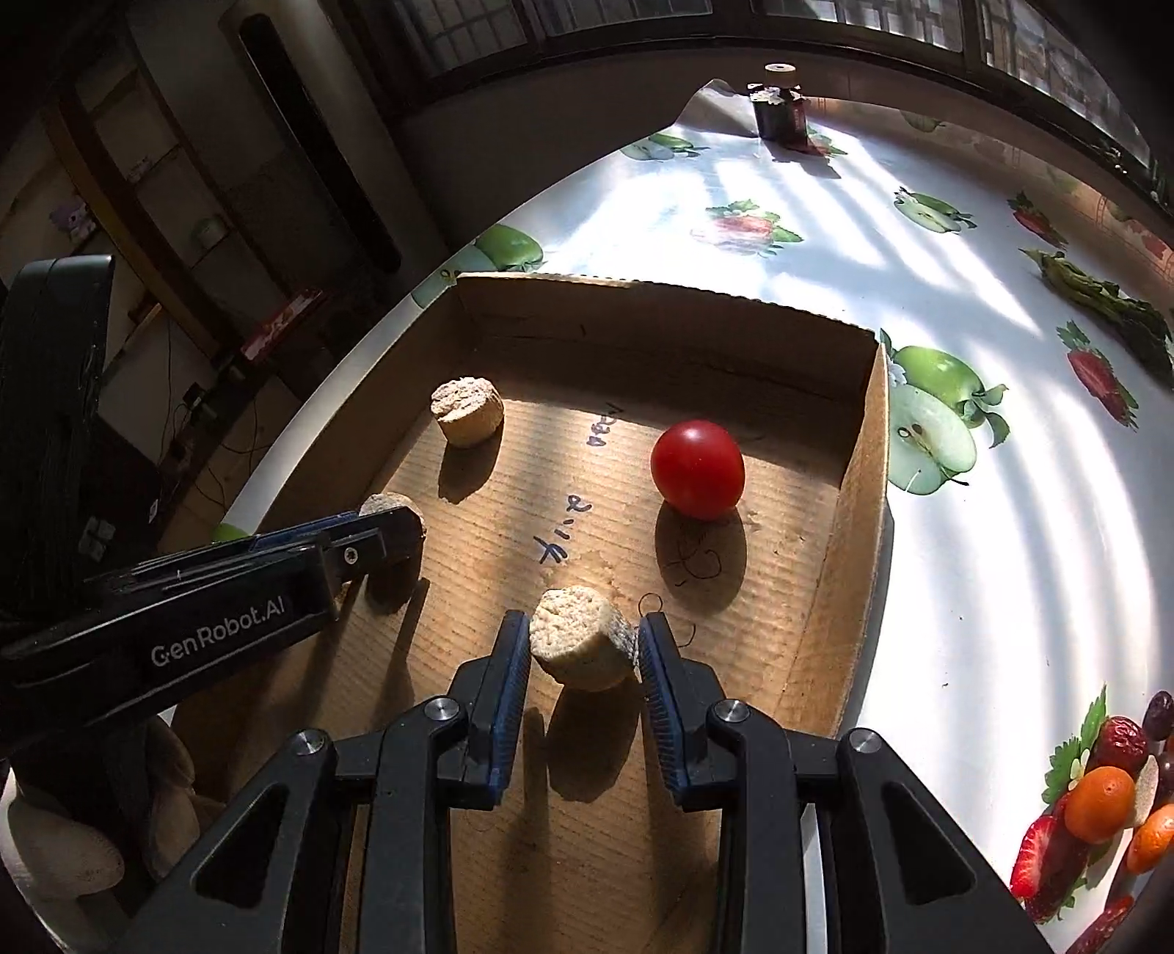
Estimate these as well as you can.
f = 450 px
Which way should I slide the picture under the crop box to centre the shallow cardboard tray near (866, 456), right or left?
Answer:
left
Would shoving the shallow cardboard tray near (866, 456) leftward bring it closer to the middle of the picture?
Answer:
yes
